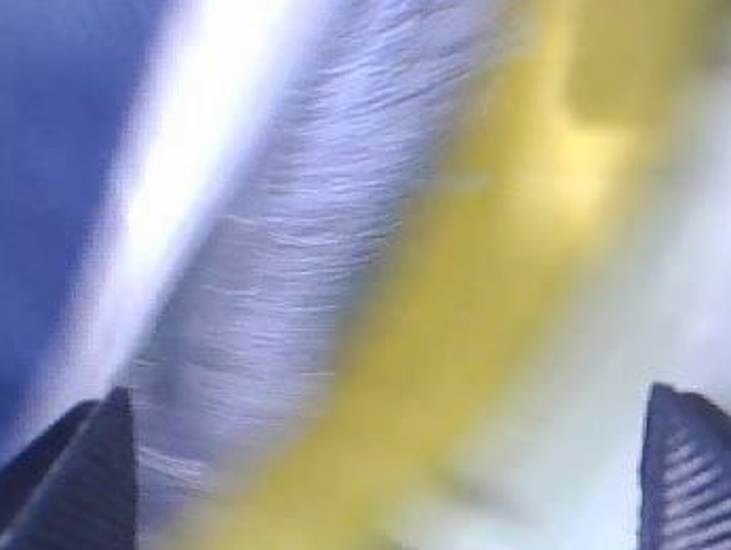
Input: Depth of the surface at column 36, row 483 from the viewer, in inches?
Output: From the viewpoint of this photo, the surface at column 36, row 483 is 3.8 inches away.
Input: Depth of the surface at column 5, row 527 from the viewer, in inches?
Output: From the viewpoint of this photo, the surface at column 5, row 527 is 3.5 inches away.
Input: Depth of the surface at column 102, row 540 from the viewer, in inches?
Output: From the viewpoint of this photo, the surface at column 102, row 540 is 4.3 inches away.
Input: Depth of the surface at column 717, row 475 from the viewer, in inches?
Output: From the viewpoint of this photo, the surface at column 717, row 475 is 3.9 inches away.
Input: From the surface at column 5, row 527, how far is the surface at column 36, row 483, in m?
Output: As the crow flies, the surface at column 5, row 527 to the surface at column 36, row 483 is 0.008 meters.
